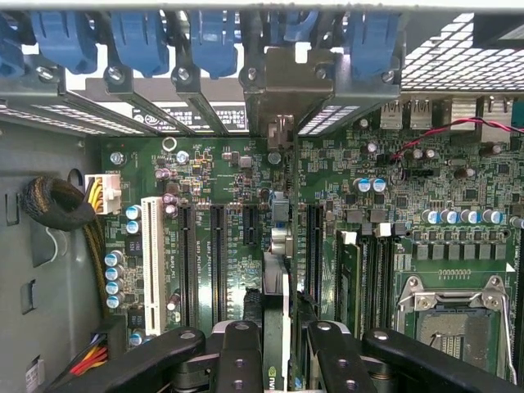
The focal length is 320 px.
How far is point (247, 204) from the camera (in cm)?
20.8
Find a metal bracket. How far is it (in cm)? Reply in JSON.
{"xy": [283, 90], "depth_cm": 9.3}
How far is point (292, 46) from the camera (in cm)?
9.2
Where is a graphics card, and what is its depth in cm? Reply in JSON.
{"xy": [277, 307], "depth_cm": 12.9}
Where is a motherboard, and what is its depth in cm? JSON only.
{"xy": [245, 220], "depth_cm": 20.8}
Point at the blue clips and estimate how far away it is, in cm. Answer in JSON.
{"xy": [138, 37], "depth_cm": 7.9}
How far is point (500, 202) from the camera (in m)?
0.21
